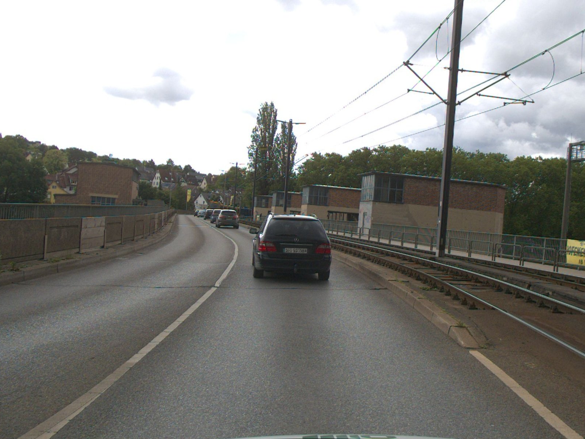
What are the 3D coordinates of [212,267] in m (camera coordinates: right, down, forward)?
(-2.03, 1.17, 15.11)

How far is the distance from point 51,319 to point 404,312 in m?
5.22

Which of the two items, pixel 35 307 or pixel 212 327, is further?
pixel 35 307

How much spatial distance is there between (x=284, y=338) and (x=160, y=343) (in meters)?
1.47

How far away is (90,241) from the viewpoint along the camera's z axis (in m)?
16.5

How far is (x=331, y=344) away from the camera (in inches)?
276

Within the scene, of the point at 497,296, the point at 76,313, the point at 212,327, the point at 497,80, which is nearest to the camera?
the point at 212,327

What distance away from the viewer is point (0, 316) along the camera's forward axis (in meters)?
8.15

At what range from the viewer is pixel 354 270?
1567 cm

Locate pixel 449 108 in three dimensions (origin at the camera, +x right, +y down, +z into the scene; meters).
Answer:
(5.66, -3.81, 21.06)

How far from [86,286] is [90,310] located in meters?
2.23

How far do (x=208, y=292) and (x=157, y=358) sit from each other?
4689mm

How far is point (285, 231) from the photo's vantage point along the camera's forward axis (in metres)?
12.5

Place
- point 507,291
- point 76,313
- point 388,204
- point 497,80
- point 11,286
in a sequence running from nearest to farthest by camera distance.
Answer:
point 76,313, point 11,286, point 507,291, point 497,80, point 388,204

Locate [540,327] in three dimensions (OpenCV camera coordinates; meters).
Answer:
(3.31, 1.38, 7.77)

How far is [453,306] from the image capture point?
10332mm

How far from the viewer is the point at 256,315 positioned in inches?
349

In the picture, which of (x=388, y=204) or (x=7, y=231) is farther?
(x=388, y=204)

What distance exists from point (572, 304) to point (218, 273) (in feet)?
24.8

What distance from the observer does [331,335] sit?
7.56 m

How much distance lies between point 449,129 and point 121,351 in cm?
1687

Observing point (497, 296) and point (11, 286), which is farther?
point (497, 296)

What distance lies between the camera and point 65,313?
850 cm
